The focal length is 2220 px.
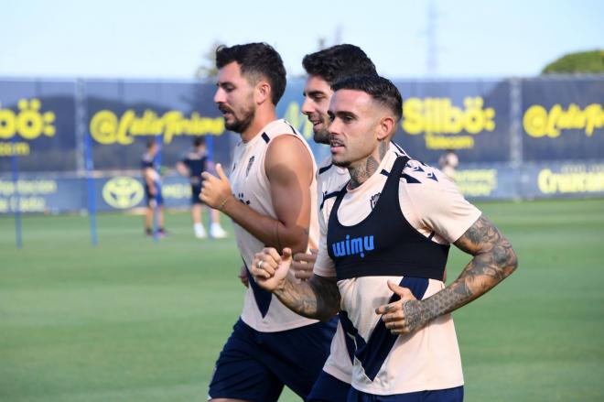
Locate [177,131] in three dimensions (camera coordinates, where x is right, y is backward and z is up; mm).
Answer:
(-4212, -74937, 2345)

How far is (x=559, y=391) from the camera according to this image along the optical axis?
16641 mm

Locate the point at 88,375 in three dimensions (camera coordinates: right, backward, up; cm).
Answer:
(-175, -1819, -143)

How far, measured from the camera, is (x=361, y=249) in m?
9.20

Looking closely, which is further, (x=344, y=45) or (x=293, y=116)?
(x=293, y=116)

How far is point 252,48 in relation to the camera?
12695 millimetres

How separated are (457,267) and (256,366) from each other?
21.8 m

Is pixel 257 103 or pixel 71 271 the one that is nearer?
pixel 257 103

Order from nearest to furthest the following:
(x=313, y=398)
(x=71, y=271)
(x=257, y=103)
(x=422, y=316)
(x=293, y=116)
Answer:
(x=422, y=316) → (x=313, y=398) → (x=257, y=103) → (x=71, y=271) → (x=293, y=116)

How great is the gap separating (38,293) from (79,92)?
4389 cm

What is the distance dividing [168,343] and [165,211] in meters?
53.5

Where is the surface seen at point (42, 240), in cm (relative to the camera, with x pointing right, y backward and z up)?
(-572, -4900, -87)

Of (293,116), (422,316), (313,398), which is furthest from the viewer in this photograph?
(293,116)

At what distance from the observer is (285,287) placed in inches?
385

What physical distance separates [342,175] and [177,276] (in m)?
22.4

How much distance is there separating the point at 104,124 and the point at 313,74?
61.5 meters

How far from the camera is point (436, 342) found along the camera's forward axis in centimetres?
913

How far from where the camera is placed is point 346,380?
10156 millimetres

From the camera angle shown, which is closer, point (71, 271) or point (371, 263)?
point (371, 263)

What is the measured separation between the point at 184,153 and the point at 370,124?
212 feet

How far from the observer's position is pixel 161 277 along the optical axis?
32.4 m

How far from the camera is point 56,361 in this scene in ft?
64.0

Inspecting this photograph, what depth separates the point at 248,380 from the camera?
39.5 feet
